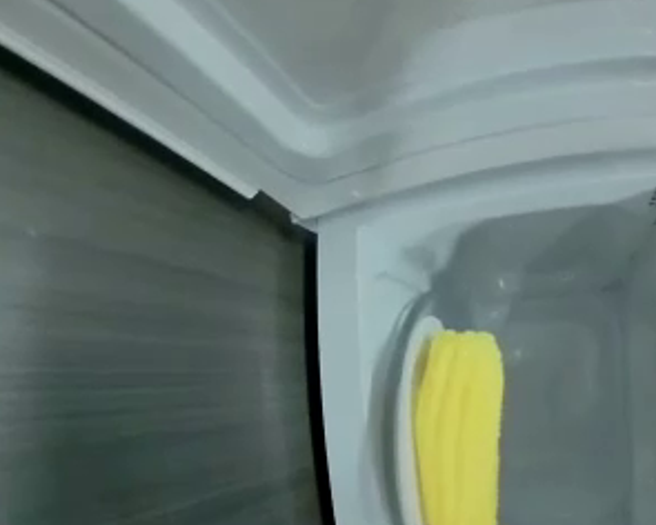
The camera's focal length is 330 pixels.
Depth to the corn located at (456, 450), please. Report lengths in cm. Leave out the unit. 14.9
Depth to pixel (165, 363), please. Report lengths in cm. Leave out the unit. 13.4
Depth to pixel (568, 190), please. Report lengths in cm. Leave out the unit. 14.3
Depth to pixel (552, 477), please. Report lengths in cm. Leave out the unit. 27.1
Depth to pixel (294, 98), please. Report lengths in cm. Leave out the unit. 13.9
Depth to pixel (568, 523), please. Report lengths in cm. Leave out the unit. 23.8
depth of pixel (290, 466)
Report lengths in cm. Leave out the unit. 15.9
